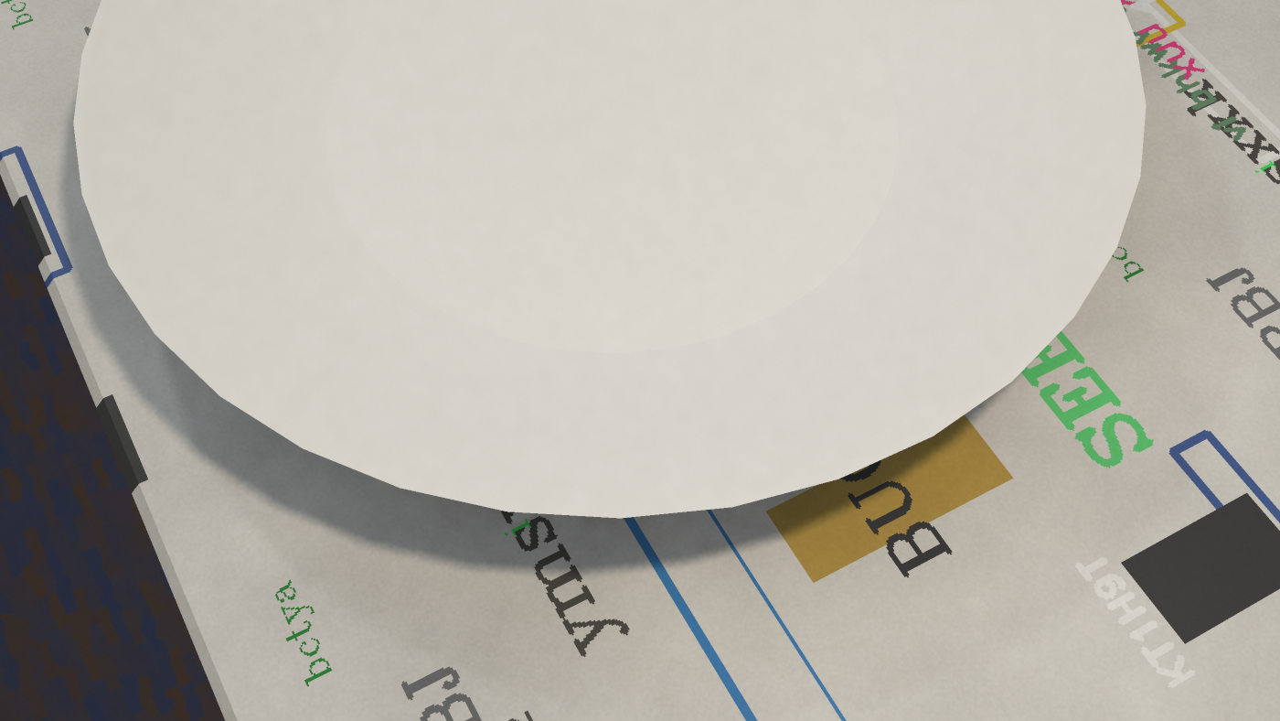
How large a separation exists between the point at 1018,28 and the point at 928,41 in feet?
0.065

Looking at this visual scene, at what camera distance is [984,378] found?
0.264 metres

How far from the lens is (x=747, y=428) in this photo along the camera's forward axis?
26.8 centimetres

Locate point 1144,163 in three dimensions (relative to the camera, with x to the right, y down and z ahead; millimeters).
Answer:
(109, -42, 323)

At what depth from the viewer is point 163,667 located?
4.024ft

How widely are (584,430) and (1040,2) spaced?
0.142 m

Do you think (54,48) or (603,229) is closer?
(603,229)

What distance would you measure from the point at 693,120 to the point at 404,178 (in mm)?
63

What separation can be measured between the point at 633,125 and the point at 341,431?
0.335 ft

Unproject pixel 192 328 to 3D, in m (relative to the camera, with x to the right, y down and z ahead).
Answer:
(-0.081, -0.006, 0.271)

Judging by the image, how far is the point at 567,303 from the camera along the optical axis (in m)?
0.298

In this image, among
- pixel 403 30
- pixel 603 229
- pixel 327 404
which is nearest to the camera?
pixel 327 404

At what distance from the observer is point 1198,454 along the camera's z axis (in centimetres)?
28.4

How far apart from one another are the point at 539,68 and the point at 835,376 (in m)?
0.105

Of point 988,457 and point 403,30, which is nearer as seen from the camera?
point 988,457

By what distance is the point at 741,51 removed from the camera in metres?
0.335

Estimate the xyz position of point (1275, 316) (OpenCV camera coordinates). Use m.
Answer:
(0.128, -0.009, 0.301)

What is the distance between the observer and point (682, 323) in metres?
0.295

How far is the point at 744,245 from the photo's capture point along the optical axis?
0.305 metres

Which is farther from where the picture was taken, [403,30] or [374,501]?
[403,30]

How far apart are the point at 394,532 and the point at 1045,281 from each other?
12.9 centimetres

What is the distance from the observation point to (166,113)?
306 millimetres

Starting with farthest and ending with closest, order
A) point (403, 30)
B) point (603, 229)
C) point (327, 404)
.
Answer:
point (403, 30) > point (603, 229) > point (327, 404)
